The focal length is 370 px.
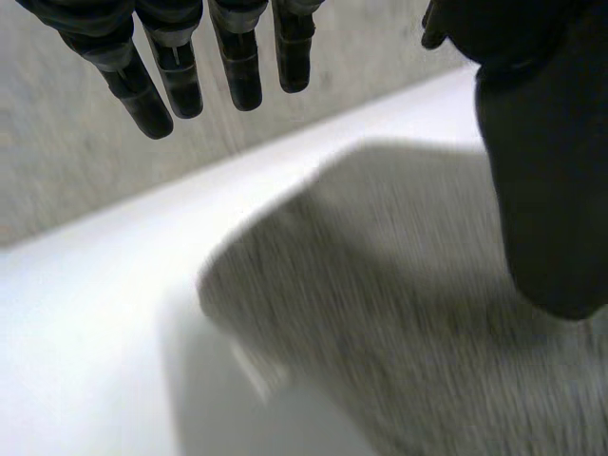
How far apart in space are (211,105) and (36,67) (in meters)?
0.24

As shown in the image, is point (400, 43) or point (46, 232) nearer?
point (46, 232)

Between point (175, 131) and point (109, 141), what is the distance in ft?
0.32

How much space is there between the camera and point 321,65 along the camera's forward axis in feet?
2.23

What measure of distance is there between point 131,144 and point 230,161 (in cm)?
15.6

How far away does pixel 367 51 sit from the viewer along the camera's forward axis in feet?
2.34

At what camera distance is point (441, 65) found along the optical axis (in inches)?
31.53

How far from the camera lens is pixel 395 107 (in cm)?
68.1

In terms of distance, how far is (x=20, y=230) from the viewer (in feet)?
1.80

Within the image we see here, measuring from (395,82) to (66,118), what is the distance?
1.956ft

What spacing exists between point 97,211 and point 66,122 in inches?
5.43

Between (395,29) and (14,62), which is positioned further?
(395,29)

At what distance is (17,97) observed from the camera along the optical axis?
504 mm

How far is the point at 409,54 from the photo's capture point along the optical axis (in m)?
0.76

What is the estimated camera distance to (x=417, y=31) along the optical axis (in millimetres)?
750

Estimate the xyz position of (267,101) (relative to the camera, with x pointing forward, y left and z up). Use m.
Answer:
(0.657, 0.066, 0.230)

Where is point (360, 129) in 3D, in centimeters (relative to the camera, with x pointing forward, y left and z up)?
(61.3, -9.1, 16.7)

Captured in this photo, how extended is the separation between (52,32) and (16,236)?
0.29m

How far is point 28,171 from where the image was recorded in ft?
1.75

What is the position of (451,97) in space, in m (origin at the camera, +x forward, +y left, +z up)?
(0.668, -0.264, 0.241)

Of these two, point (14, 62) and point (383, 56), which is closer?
point (14, 62)
